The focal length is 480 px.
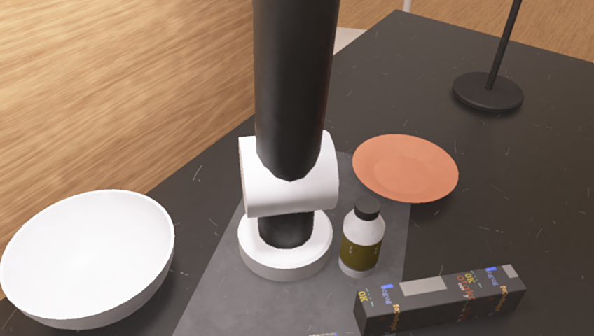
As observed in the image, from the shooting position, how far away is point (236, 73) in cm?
120.7

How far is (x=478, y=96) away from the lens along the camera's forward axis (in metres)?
0.921

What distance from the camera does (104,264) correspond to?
60.9 cm

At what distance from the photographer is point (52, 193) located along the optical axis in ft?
2.884

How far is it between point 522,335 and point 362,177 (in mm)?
298

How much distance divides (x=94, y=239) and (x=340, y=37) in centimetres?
150.2

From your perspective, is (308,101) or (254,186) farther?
(254,186)

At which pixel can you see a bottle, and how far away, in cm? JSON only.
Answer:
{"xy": [361, 238], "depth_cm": 55.8}

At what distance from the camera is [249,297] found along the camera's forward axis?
0.582 metres

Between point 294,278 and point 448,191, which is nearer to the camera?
point 294,278

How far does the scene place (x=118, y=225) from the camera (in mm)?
626

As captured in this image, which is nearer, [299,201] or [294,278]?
[299,201]

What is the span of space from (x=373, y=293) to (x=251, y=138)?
22.2cm

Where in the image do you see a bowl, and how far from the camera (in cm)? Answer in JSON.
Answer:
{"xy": [89, 259], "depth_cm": 61.2}

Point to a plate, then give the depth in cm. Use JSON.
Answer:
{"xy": [405, 168], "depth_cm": 76.7}

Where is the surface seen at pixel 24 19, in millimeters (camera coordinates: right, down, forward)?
(-408, -222, 713)

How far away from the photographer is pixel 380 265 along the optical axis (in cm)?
62.4

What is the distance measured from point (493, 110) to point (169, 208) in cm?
61.5

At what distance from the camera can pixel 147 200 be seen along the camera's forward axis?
0.600 metres

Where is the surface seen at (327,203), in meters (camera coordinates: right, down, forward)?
(0.035, 0.040, 0.540)

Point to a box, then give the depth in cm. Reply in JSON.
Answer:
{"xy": [437, 300], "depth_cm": 53.2}
